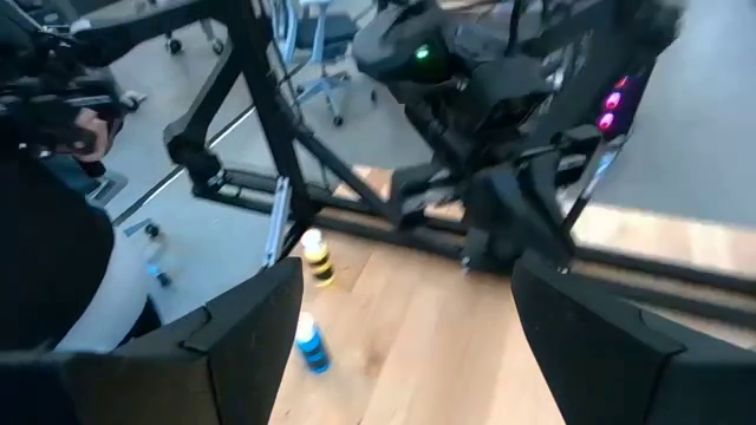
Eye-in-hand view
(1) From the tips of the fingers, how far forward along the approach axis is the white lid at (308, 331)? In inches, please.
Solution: About 11.0 inches
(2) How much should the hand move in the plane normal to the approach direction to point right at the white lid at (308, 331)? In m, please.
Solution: 0.091 metres left; 0.239 metres down
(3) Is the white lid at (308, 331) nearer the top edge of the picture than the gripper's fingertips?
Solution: No
